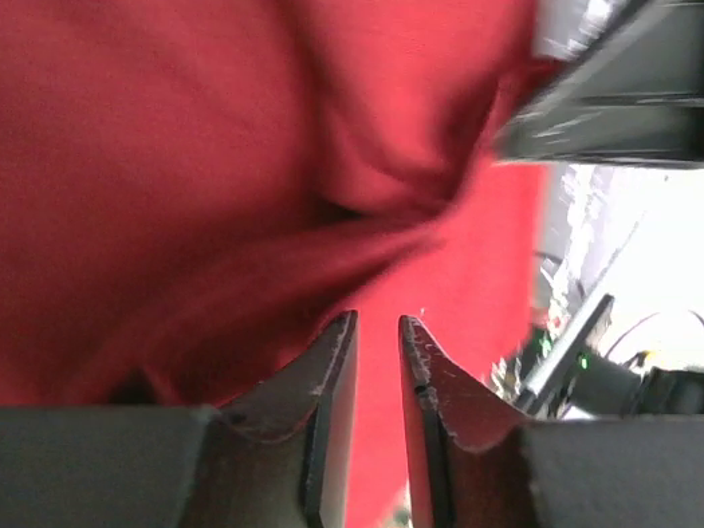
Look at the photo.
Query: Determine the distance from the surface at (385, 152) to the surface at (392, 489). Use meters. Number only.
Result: 0.150
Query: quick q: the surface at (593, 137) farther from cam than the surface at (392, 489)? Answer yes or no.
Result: no
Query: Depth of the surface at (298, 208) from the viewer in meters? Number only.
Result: 0.172
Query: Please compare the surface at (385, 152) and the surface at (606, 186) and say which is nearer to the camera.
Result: surface at (385, 152)
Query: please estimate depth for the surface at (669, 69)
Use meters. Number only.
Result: 0.180
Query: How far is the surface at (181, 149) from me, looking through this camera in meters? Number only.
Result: 0.139
